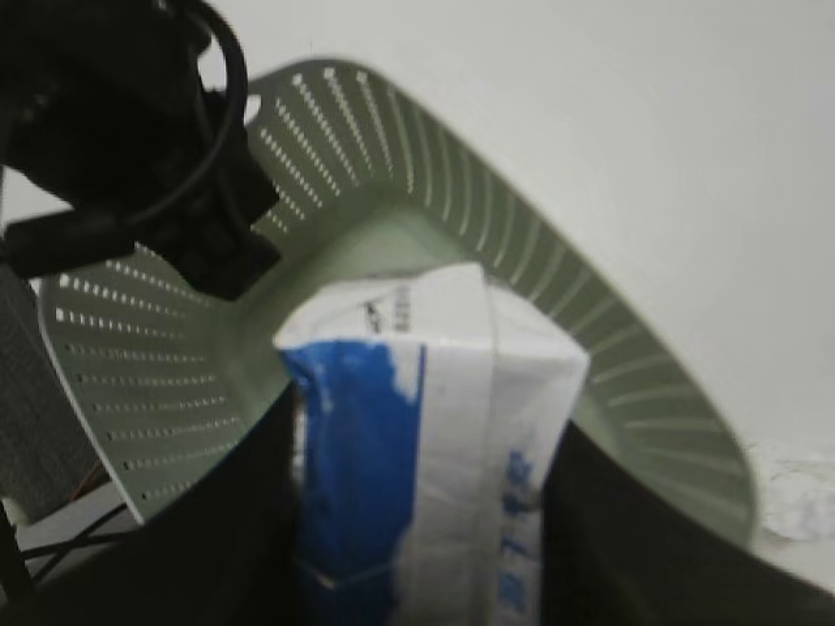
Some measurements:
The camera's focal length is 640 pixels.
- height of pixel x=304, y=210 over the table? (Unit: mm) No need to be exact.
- It's 18 millimeters up.
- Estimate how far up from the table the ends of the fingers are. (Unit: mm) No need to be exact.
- I'd estimate 186 millimeters.
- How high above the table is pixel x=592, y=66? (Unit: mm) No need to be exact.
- Its height is 0 millimeters.
